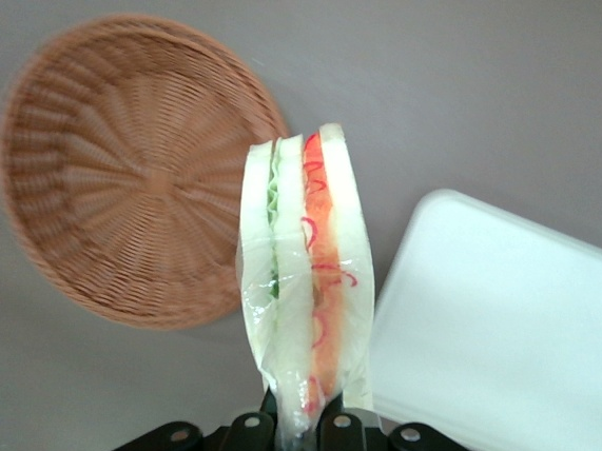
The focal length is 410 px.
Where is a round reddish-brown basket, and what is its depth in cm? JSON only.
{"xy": [134, 116], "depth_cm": 41.3}
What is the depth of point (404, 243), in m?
0.44
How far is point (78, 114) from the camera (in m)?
0.41
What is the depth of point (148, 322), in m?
0.42
